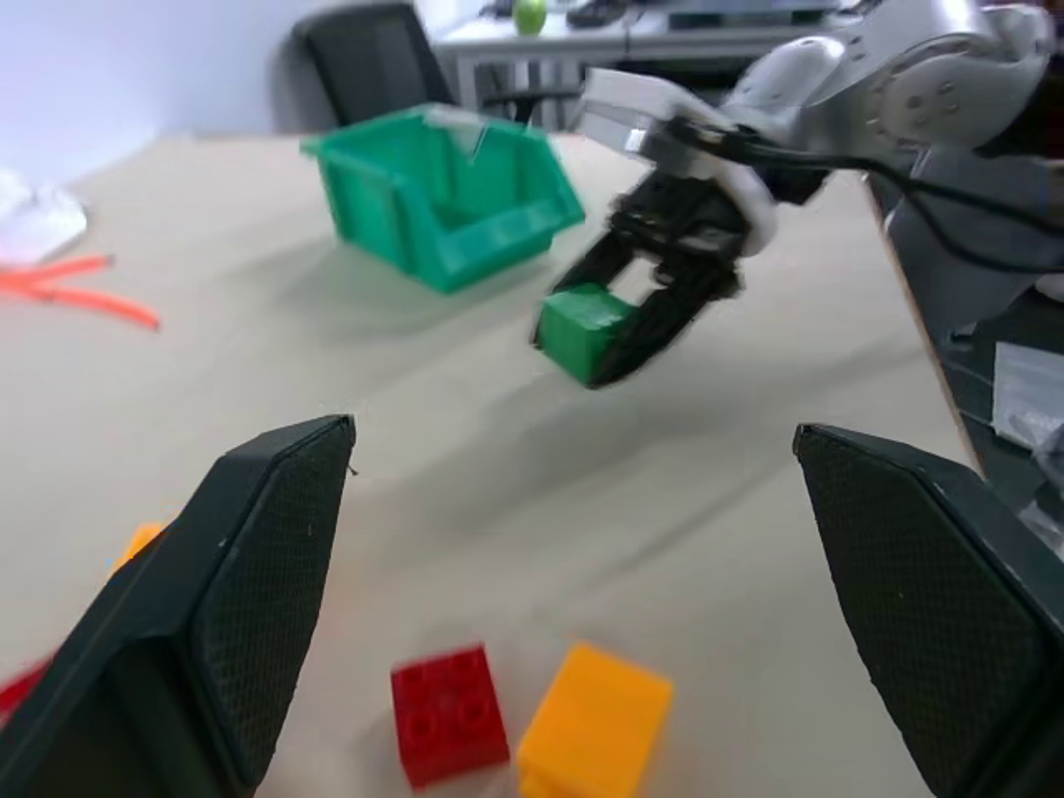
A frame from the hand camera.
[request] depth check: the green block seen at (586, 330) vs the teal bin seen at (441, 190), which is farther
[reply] The farther one is the teal bin.
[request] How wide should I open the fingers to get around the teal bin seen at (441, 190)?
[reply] Roughly 18.4 cm.
